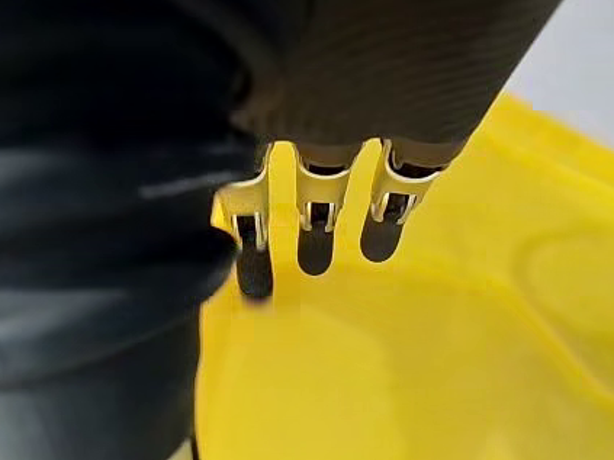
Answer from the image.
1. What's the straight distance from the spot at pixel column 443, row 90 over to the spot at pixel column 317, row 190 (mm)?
61 mm
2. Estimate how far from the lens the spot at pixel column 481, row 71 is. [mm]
71 mm
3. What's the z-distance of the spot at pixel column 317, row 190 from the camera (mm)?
131 mm
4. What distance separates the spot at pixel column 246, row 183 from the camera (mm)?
122 mm
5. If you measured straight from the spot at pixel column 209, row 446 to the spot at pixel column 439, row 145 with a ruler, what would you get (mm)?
134 mm
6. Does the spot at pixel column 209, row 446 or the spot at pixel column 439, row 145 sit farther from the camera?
the spot at pixel column 209, row 446
